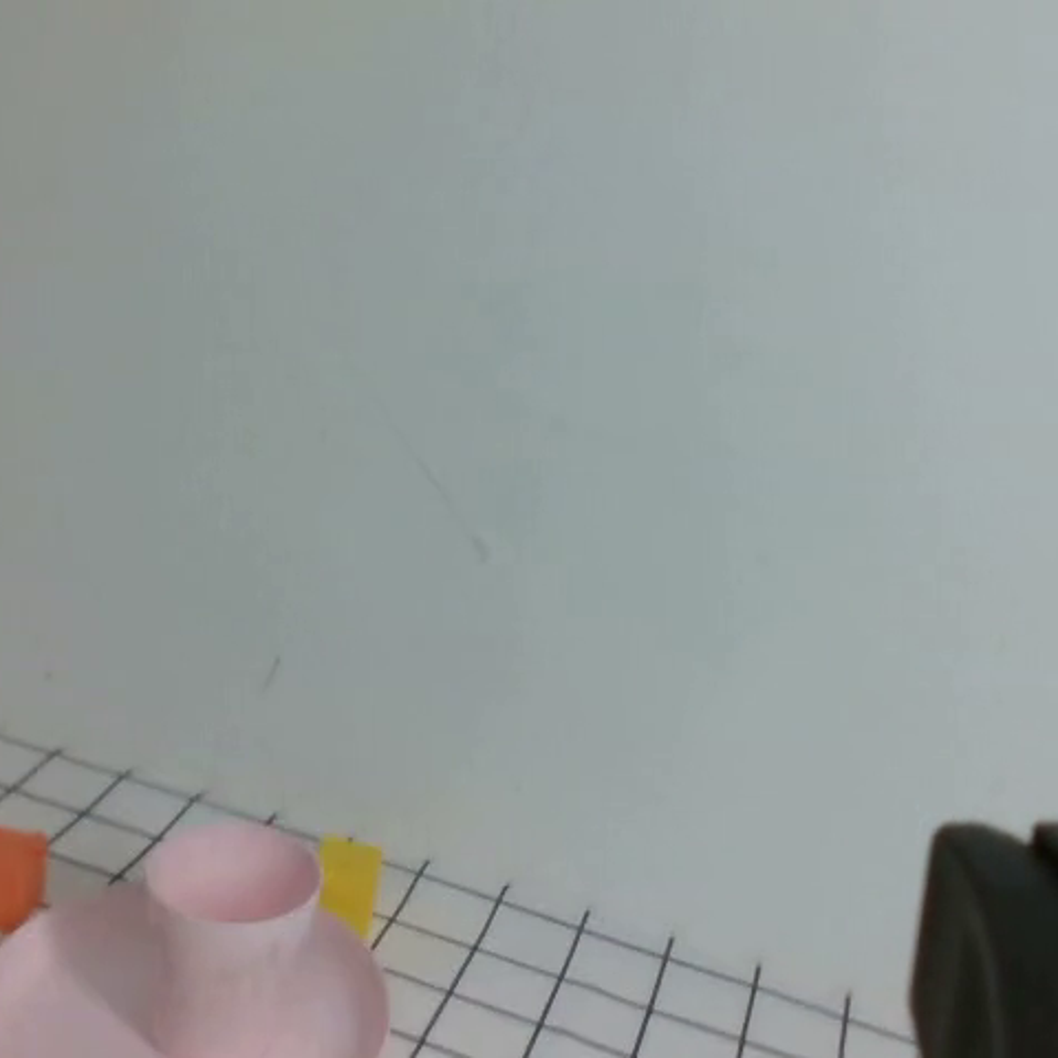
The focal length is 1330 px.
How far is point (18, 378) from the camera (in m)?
0.715
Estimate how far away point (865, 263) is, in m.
0.561
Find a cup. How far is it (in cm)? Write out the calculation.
Position in the image: (236, 893)
Endpoints: (159, 940), (305, 940)
Apparent span = 305 − 159 = 146 px
Real span ≈ 6.0 cm
Depth = focal length × real span ÷ apparent span = 1330 × 6.0 ÷ 146 = 54.7 cm
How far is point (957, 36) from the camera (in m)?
0.524
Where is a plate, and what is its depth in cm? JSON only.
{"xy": [67, 997], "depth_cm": 59.5}
